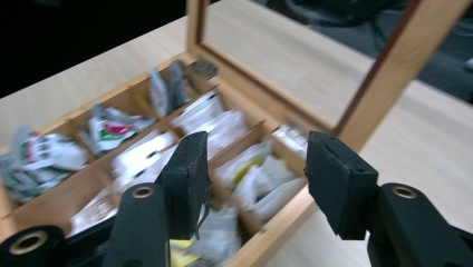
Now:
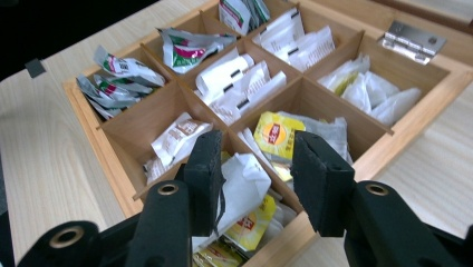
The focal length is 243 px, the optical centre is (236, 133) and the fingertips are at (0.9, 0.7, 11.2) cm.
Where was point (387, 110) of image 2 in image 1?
[271, 202]
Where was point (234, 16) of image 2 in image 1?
[159, 95]
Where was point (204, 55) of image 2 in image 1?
[124, 137]
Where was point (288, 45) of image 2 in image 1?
[206, 122]
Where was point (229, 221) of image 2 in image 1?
out of view
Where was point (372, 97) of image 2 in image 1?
[259, 188]
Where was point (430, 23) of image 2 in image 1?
[309, 125]
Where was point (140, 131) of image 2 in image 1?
[57, 210]
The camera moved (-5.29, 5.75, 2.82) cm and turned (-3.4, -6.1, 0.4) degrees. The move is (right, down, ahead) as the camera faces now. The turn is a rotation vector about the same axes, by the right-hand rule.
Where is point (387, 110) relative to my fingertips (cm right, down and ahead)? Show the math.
Match in image 1: (271, 202)
Lens distortion: small
Corrected for the turn = (271, 202) rotated by (3.4, 6.1, -0.4) degrees = (298, 188)
Parallax in x = 298 - 387 = -89 px
Pixels from centre = 298 - 236 = 62 px
Depth = (focal length * move right - pixels from centre * move ahead) / parallax = (243 * (-5.29) - 62 * 2.82) / (-89) = (-1285.47 - 174.84) / (-89) = -1460.31 / (-89) = 16.4 cm
Right of the camera = (x - centre x) * depth / focal length = (387 - 236) * 16.4 / 243 = 10.2 cm
Down from the camera = (y - centre y) * depth / focal length = (110 - 133) * 16.4 / 243 = -1.6 cm
From the fingertips = (right, down, depth) - fingertips = (10.2, -1.6, 16.4) - (0.9, 0.7, 11.2) = (9.3, -2.3, 5.2) cm
Would the fingertips close on that exact spot? no
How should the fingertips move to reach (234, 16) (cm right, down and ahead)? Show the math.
Match in image 1: (159, 95)
Lens distortion: small
Corrected for the turn = (159, 95) rotated by (3.4, 6.1, -0.4) degrees = (186, 82)
Parallax in y = 82 - 16 = 66 px
Pixels from centre = 82 - 133 = -51 px
Depth = (focal length * move down - pixels from centre * move ahead) / parallax = (243 * 5.75 - (-51) * 2.82) / 66 = (1397.25 - (-143.82)) / 66 = 1541.07 / 66 = 23.3 cm
Right of the camera = (x - centre x) * depth / focal length = (234 - 236) * 23.3 / 243 = -0.2 cm
Down from the camera = (y - centre y) * depth / focal length = (16 - 133) * 23.3 / 243 = -11.2 cm
From the fingertips = (right, down, depth) - fingertips = (-0.2, -11.2, 23.3) - (0.9, 0.7, 11.2) = (-1.1, -11.9, 12.1) cm
Would the fingertips close on that exact spot? no
